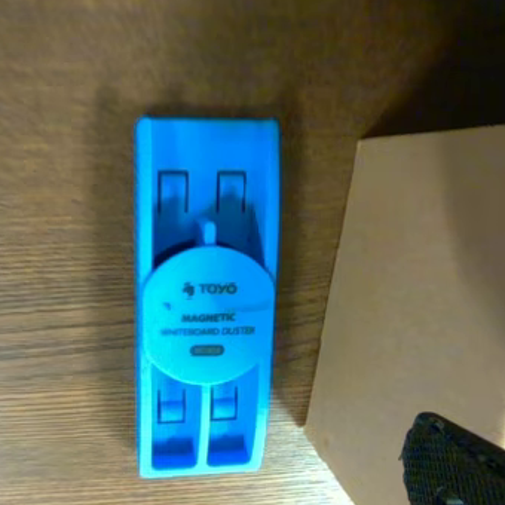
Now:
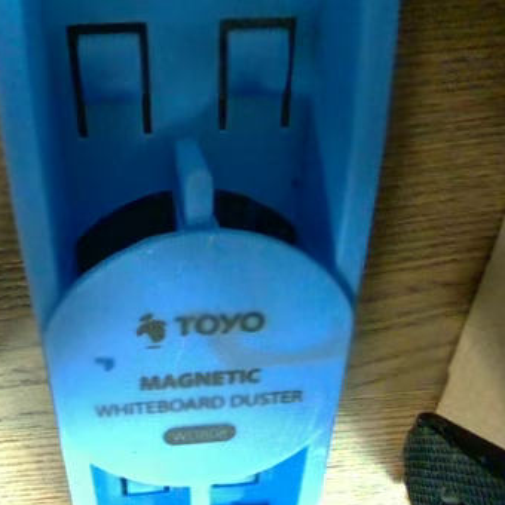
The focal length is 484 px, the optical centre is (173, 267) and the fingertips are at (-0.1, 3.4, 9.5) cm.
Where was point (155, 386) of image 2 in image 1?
[188, 320]
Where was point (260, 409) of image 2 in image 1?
[235, 336]
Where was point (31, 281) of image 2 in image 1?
[141, 264]
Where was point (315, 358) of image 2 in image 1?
[260, 310]
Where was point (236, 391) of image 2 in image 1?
[225, 325]
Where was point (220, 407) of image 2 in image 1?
[217, 334]
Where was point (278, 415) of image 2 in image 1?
[244, 341]
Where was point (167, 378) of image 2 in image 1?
[193, 316]
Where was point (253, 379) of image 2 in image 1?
[232, 319]
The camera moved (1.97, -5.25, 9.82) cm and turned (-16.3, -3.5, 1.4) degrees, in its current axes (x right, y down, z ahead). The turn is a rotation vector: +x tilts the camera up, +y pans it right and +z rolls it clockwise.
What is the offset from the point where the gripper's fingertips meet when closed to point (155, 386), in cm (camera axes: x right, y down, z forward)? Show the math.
In image 1: (188, 320)
Lens distortion: small
Without the rotation = (188, 320) rotated by (16.3, 3.5, -1.4) degrees = (218, 180)
Disparity in y = 180 − 386 = -206 px
Pixels from centre = 180 − 267 = -87 px
Depth = (focal length × move down − pixels from centre × move ahead) ÷ disparity = (484 × (-5.25) − (-87) × 9.82) ÷ (-206) = (-2541 − (-854.34)) ÷ (-206) = -1686.66 ÷ (-206) = 8.2 cm
Right of the camera = (x − centre x) × depth ÷ focal length = (155 − 173) × 8.2 ÷ 484 = -0.3 cm
Down from the camera = (y − centre y) × depth ÷ focal length = (386 − 267) × 8.2 ÷ 484 = 2.0 cm
Offset = (right, down, depth) − fingertips = (-0.3, 2.0, 8.2) − (-0.1, 3.4, 9.5) = (-0.2, -1.4, -1.3) cm
Between the fingers? maybe
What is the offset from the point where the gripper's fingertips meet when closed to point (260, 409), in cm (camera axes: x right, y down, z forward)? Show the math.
In image 1: (235, 336)
Lens distortion: small
Without the rotation = (235, 336) rotated by (16.3, 3.5, -1.4) degrees = (266, 195)
Disparity in y = 195 − 409 = -214 px
Pixels from centre = 195 − 267 = -72 px
Depth = (focal length × move down − pixels from centre × move ahead) ÷ disparity = (484 × (-5.25) − (-72) × 9.82) ÷ (-214) = (-2541 − (-707.04)) ÷ (-214) = -1833.96 ÷ (-214) = 8.6 cm
Right of the camera = (x − centre x) × depth ÷ focal length = (260 − 173) × 8.6 ÷ 484 = 1.5 cm
Down from the camera = (y − centre y) × depth ÷ focal length = (409 − 267) × 8.6 ÷ 484 = 2.5 cm
Offset = (right, down, depth) − fingertips = (1.5, 2.5, 8.6) − (-0.1, 3.4, 9.5) = (1.6, -0.9, -0.9) cm
Between the fingers? maybe
